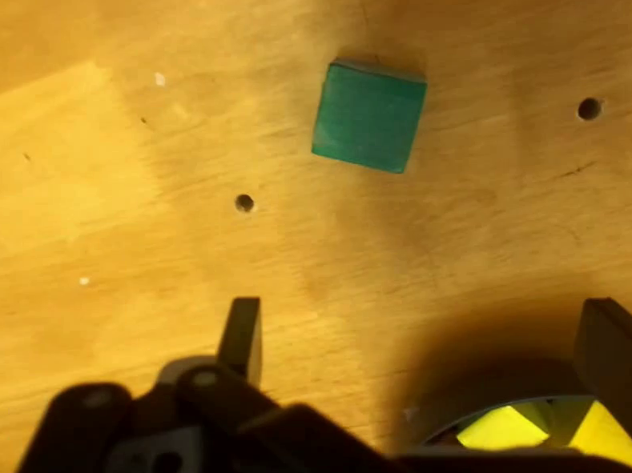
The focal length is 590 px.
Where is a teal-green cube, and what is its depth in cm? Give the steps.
Pixel: (372, 96)
Endpoints: (357, 163), (380, 66)
Size in the image = sqrt((380 - 357)**2 + (163 - 66)**2) = 100 px
Actual size ~ 3.8 cm
Distance = focal length * actual size / size in the image = 590 * 3.8 / 100 = 22.4 cm
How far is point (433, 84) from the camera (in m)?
0.25
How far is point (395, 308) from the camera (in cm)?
29.9
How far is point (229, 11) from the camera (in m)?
0.25
